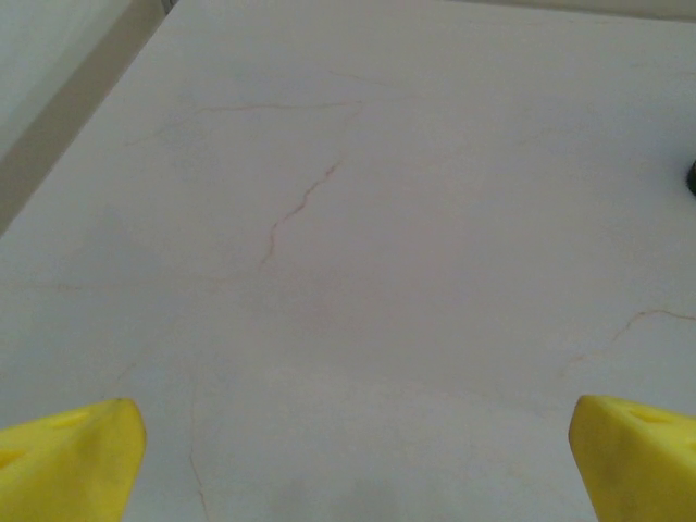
the depth at pixel <377, 159>?
[a] 30.3 centimetres
[b] 54.5 centimetres
a
Depth estimate for pixel <170, 86>, please.
[a] 61.8 centimetres
[b] 108.1 centimetres
[c] 35.3 centimetres
[d] 20.2 centimetres
c
Please report how much more distance separates the camera from pixel <141, 276> than from pixel <614, 390>.
[a] 4.4 centimetres
[b] 1.1 centimetres
[c] 2.2 centimetres
[d] 8.9 centimetres
a
How far off is pixel <333, 404> from whoever took this picture?
[a] 22.1 centimetres
[b] 14.3 centimetres
[c] 34.1 centimetres
a
Would you say pixel <149, 461> lies more than 11 centimetres from where the camera is?
[a] Yes
[b] No
a
Distance, pixel <614, 390> to pixel <333, 404>?
[a] 14.5 centimetres
[b] 20.5 centimetres
[c] 10.3 centimetres
[d] 28.9 centimetres
a
